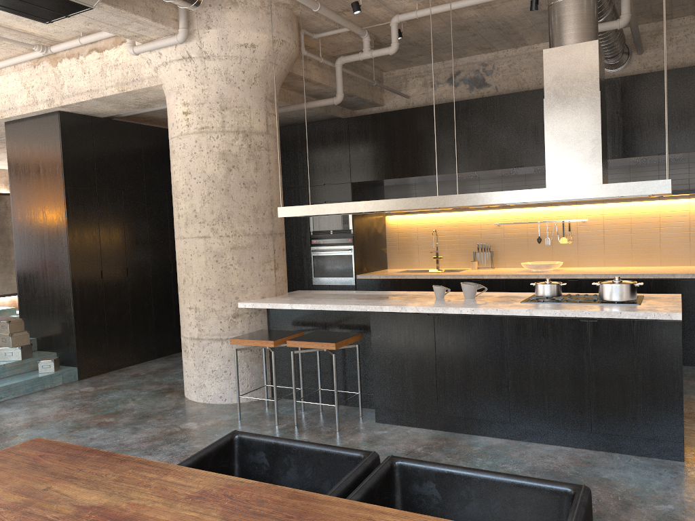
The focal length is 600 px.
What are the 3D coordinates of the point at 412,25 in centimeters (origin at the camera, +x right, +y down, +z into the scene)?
(73, -262, 670)

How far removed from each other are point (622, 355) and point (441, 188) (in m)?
4.76

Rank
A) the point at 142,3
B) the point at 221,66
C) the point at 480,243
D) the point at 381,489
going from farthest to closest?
1. the point at 480,243
2. the point at 221,66
3. the point at 142,3
4. the point at 381,489

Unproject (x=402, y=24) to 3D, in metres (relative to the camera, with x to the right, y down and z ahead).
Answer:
(0.58, -2.50, 6.37)

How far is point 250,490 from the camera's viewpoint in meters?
1.90

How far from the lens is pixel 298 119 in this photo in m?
8.56

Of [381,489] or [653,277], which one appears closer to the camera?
[381,489]

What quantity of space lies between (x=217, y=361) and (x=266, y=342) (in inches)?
37.1

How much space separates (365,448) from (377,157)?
4315 millimetres

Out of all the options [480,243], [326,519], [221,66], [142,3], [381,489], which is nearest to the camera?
[326,519]

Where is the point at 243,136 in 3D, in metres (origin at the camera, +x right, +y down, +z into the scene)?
(-0.96, -1.14, 5.53)

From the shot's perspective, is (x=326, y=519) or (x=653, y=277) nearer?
(x=326, y=519)

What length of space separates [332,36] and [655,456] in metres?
5.04

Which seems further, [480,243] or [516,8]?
[480,243]

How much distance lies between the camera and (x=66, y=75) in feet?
20.8

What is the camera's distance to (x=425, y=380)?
4.60 metres

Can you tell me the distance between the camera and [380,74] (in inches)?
339

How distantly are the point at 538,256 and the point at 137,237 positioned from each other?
513 cm

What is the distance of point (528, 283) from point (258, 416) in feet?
11.4

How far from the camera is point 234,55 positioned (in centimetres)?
536

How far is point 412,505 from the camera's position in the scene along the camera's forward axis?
6.95 ft

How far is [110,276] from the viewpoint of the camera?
719cm

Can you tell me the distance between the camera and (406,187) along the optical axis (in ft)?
28.3
